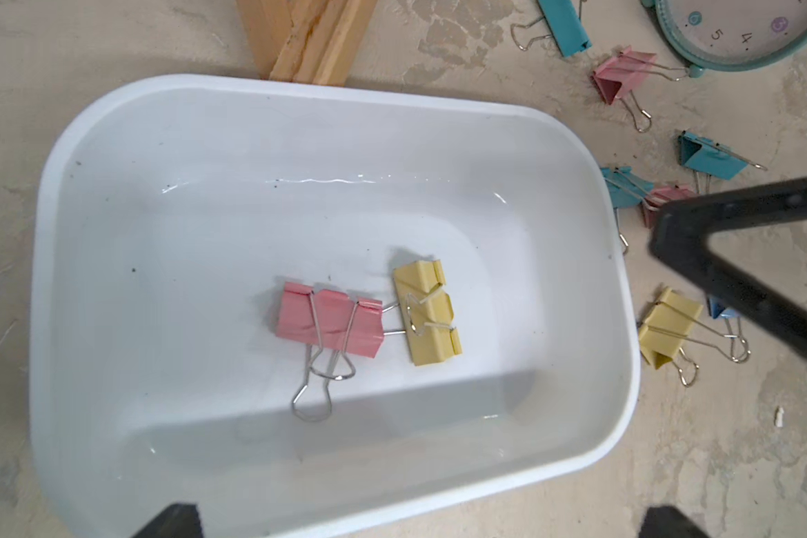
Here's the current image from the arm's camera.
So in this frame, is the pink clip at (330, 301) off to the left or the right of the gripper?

left

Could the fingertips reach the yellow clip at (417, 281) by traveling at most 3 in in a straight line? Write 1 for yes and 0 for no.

0

